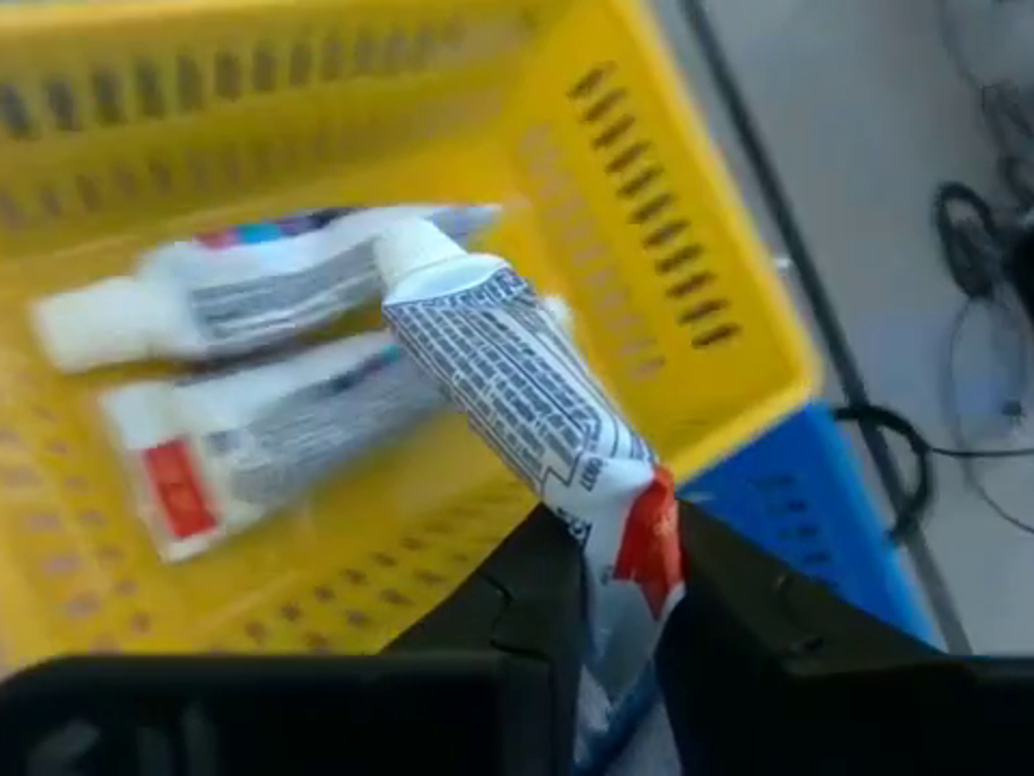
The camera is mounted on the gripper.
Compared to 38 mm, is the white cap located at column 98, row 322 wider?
No.
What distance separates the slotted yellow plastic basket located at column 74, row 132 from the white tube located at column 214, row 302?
About 38 mm.
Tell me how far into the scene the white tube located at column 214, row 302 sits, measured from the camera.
About 144 mm.
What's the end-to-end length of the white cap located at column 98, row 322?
About 25 mm.
